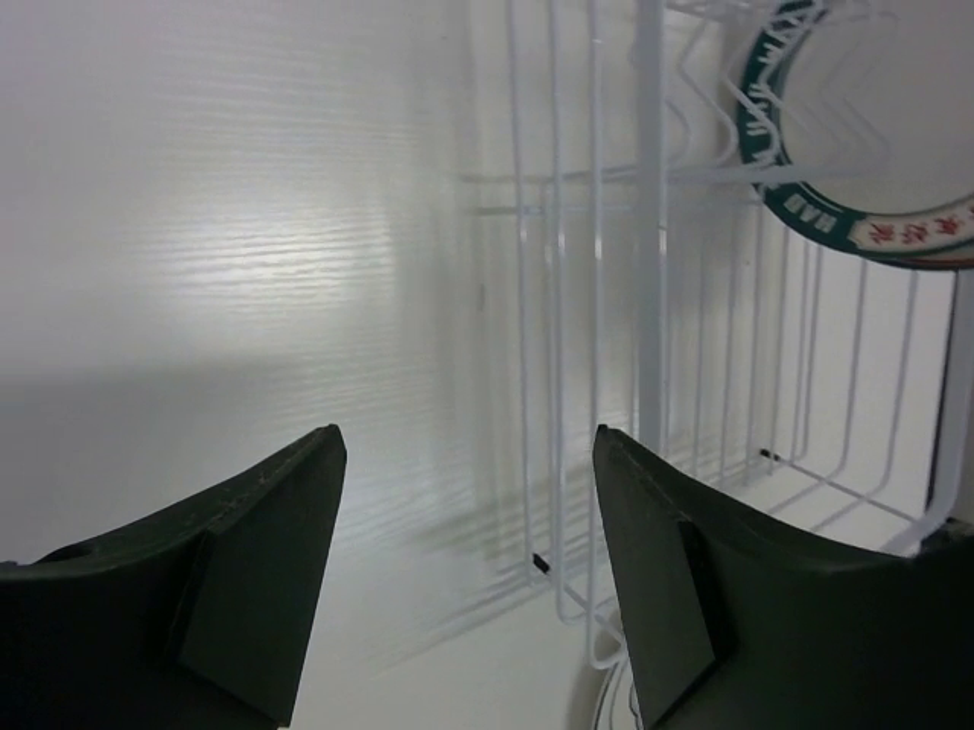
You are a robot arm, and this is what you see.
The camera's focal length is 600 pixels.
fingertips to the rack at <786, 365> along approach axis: 214mm
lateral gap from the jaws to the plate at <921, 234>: right 258mm
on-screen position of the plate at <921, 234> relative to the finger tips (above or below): above
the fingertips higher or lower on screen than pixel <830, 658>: higher
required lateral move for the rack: right
